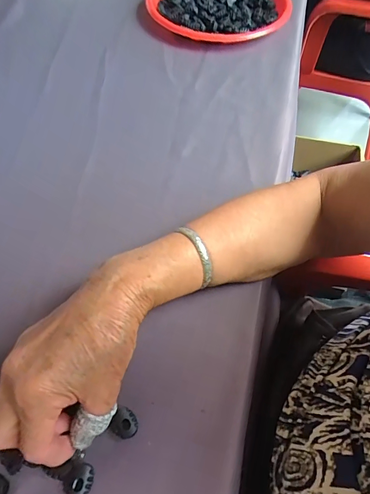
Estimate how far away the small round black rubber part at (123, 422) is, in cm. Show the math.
Edges: (130, 409), (117, 437)
Real size ≈ 2.3 cm
Size in pixels = √((130 - 117)² + (437 - 409)²) = 31 px
Focal length ≈ 370 px
Distance from the camera = focal length × real size / size in pixels = 370 × 2.3 / 31 = 27.5 cm
